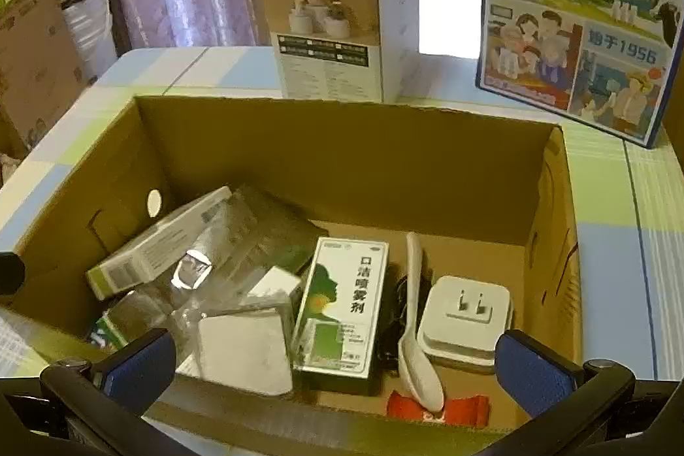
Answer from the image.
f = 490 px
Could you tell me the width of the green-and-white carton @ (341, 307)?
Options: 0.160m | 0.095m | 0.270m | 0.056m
0.056m

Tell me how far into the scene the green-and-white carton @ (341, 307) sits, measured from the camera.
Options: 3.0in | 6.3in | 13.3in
13.3in

